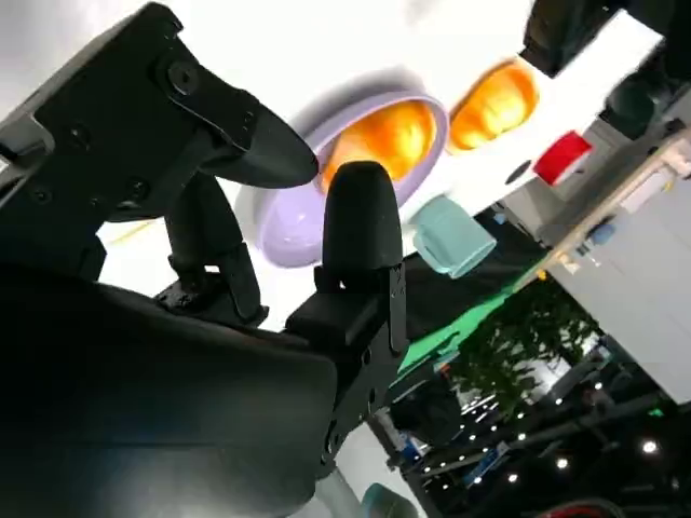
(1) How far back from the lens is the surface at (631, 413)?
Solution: The camera sees the surface at (631, 413) at a depth of 3.827 meters.
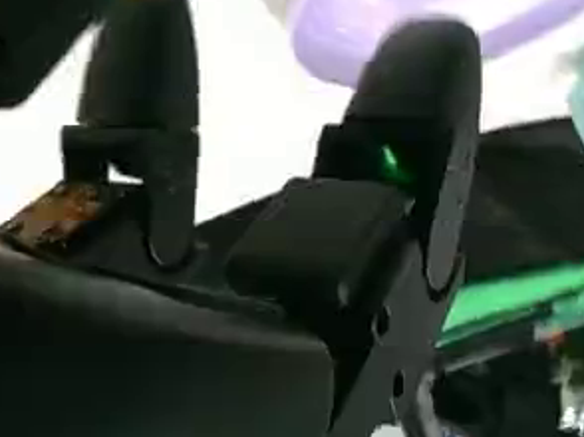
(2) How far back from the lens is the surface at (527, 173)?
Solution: The camera sees the surface at (527, 173) at a depth of 1.078 meters.
